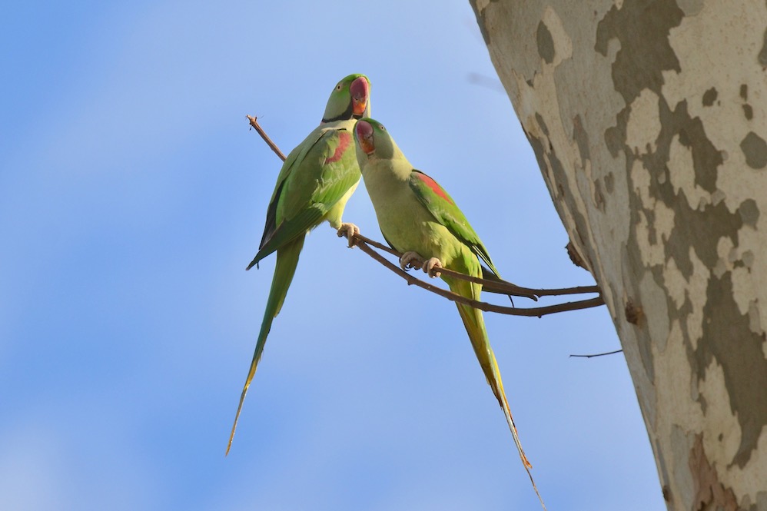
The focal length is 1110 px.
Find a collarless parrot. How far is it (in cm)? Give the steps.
Location: (431, 238)
Opposite edges: (366, 118), (542, 502)
Size in pixels = √((542 - 366)² + (502 - 118)²) = 422 px
Physical size ≈ 59.2 cm
Depth = focal length × physical size / size in pixels = 1110 × 59.2 / 422 = 155.7 cm
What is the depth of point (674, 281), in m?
0.868
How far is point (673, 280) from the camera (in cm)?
86.9
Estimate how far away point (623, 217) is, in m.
0.898
